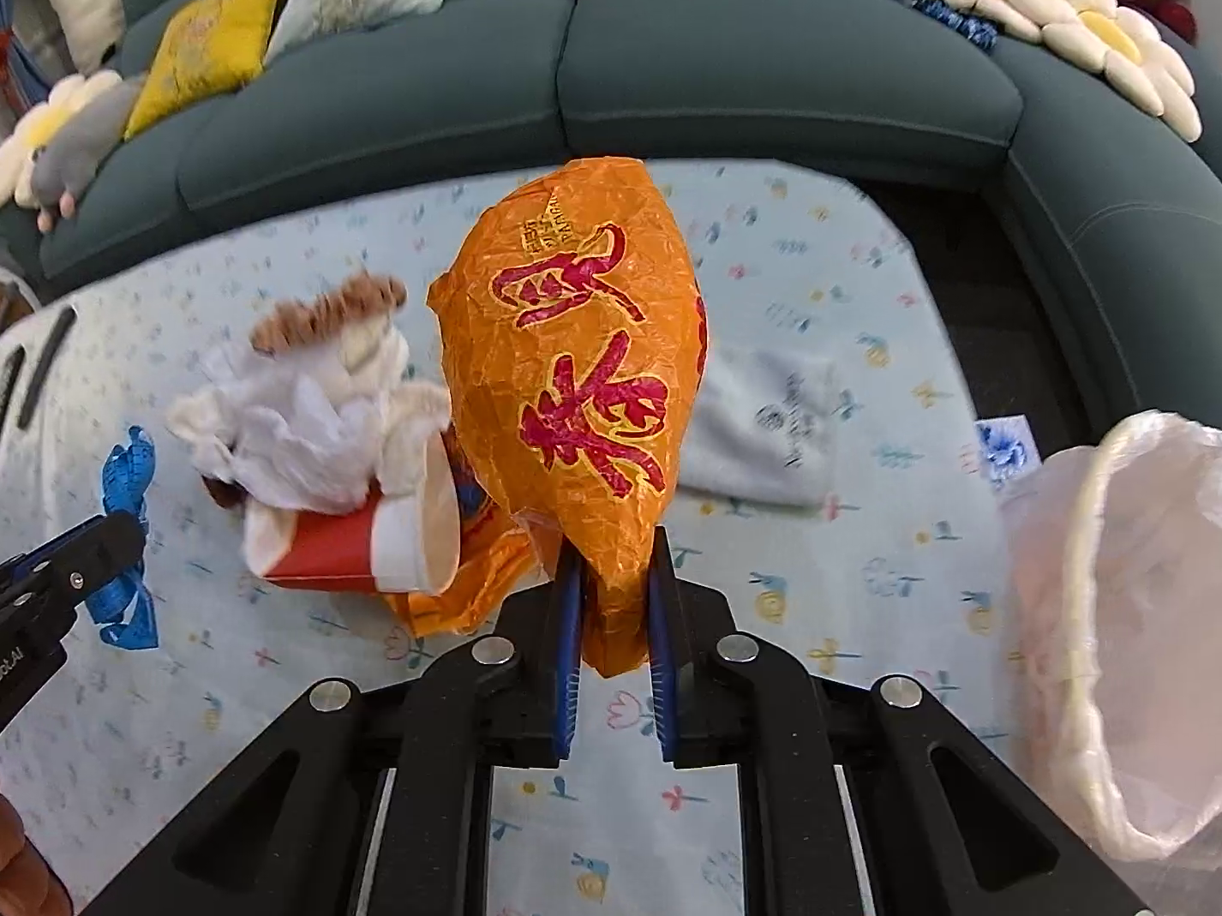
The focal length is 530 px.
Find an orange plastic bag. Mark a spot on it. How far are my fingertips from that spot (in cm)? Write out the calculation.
Where the fingertips would meet: at (619, 564), depth ≈ 12.9 cm
Orange plastic bag: at (571, 314), depth ≈ 11.8 cm
Forward = object depth - fingertip depth = 11.8 - 12.9 = -1.1 cm
Right of the fingertips ≈ -1.1 cm
Down from the fingertips ≈ -6.0 cm
Straight-line distance = √(forward² + right² + down²) = √((-1.1)² + (-1.1)² + (-6.0)²) = 6.2 cm
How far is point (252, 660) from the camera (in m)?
0.192
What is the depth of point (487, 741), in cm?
6.5
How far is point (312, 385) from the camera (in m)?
0.183
